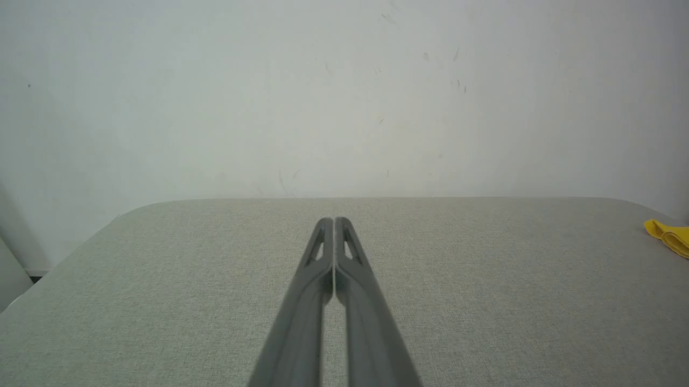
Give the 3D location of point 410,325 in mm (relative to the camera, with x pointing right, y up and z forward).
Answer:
(63, -131, 246)

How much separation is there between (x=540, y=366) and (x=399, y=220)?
23.5cm

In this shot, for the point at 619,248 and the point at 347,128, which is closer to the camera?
the point at 619,248

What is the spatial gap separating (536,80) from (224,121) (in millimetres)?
699

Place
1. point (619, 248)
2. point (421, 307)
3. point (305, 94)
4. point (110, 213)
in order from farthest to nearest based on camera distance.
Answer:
point (110, 213) > point (305, 94) > point (619, 248) > point (421, 307)

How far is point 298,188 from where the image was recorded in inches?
26.05

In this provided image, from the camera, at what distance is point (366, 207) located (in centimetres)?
45.3

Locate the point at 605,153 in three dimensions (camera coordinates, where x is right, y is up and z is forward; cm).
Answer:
(68.2, 8.4, 66.2)

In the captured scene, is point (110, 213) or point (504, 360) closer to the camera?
point (504, 360)

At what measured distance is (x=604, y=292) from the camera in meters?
0.278

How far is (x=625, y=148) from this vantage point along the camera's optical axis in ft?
2.158

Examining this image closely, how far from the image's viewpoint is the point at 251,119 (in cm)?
58.5

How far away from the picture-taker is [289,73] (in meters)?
0.549

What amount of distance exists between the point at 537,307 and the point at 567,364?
5.4 cm

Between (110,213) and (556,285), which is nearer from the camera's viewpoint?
(556,285)

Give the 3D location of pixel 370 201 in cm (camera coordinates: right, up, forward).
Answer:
(4.8, -2.8, 47.8)

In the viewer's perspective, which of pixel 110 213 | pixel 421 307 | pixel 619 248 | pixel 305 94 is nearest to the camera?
pixel 421 307

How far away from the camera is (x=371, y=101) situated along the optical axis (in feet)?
1.908

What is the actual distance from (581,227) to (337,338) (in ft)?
1.356

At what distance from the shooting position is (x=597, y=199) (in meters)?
0.506

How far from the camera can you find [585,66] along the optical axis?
56.8cm

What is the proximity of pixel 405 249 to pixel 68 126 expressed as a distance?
2.504 ft

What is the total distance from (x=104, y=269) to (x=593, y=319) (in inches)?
22.02
